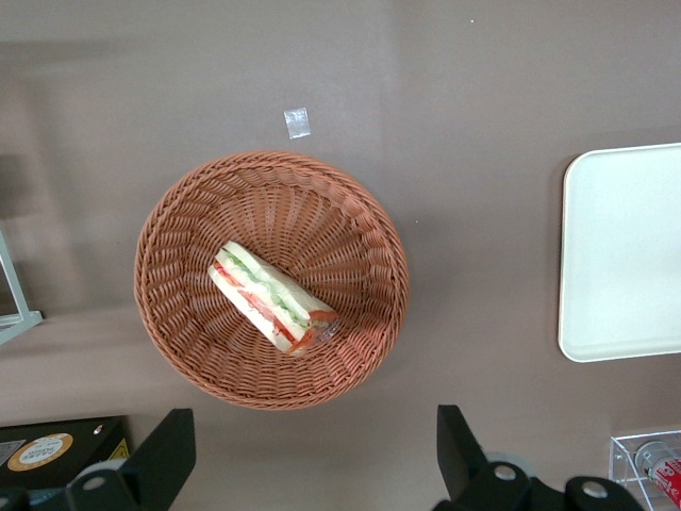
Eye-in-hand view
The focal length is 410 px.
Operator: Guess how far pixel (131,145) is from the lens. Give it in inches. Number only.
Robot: 18.2
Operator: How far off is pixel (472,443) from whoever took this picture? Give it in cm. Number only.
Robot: 11.9
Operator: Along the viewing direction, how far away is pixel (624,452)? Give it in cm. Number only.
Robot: 57.7
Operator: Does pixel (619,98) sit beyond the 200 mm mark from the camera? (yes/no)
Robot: Yes
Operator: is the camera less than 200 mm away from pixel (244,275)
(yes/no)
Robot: No
